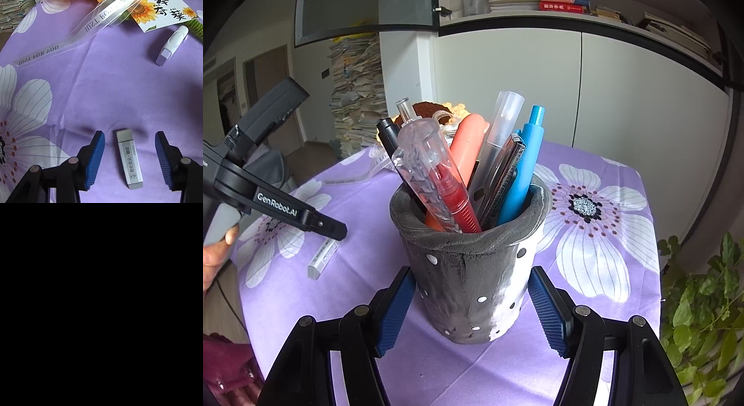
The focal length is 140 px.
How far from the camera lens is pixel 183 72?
15.1 cm

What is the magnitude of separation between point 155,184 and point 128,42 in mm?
179

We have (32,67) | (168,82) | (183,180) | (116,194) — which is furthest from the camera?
(32,67)

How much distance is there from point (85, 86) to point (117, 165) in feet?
0.303

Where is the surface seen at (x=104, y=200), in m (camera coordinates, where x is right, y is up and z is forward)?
(-0.003, -0.106, 0.119)

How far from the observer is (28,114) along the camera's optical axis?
154 mm

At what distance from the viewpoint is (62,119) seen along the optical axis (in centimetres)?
14.8

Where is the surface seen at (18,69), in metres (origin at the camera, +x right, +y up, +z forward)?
(-0.129, 0.047, 0.175)

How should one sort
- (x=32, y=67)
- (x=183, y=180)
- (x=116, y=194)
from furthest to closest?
(x=32, y=67) → (x=116, y=194) → (x=183, y=180)

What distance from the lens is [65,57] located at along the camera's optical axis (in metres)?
0.171

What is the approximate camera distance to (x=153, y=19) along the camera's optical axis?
149mm

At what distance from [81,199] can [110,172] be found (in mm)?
49

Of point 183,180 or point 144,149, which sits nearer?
point 183,180

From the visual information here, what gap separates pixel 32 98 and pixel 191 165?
6.92 inches

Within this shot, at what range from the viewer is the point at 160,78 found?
0.495ft

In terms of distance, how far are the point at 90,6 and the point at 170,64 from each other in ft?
0.573

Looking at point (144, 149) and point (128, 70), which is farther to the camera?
point (128, 70)

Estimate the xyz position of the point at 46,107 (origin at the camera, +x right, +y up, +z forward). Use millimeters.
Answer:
(-66, -7, 153)

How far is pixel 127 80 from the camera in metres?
0.154

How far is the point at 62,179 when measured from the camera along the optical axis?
0.216ft

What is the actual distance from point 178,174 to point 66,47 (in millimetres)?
189

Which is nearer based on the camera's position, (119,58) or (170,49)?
(170,49)

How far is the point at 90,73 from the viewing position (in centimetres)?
16.0
